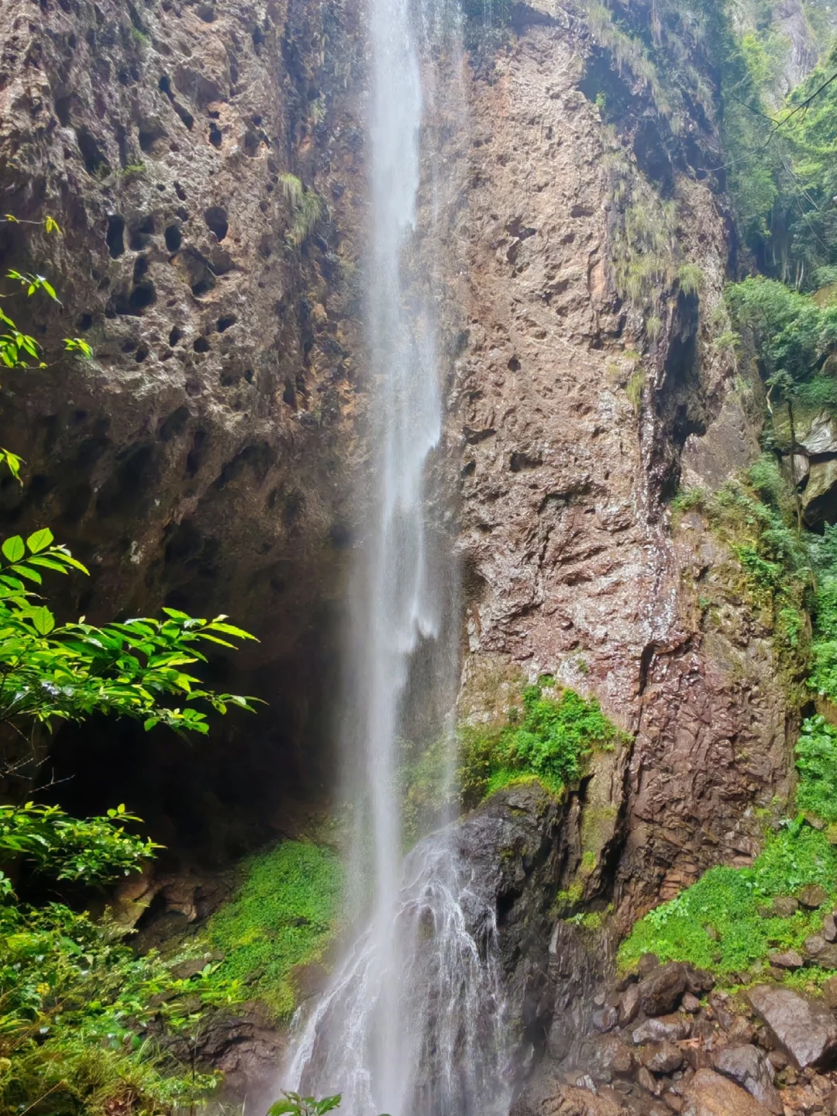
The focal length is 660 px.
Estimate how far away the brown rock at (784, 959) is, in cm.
692.6
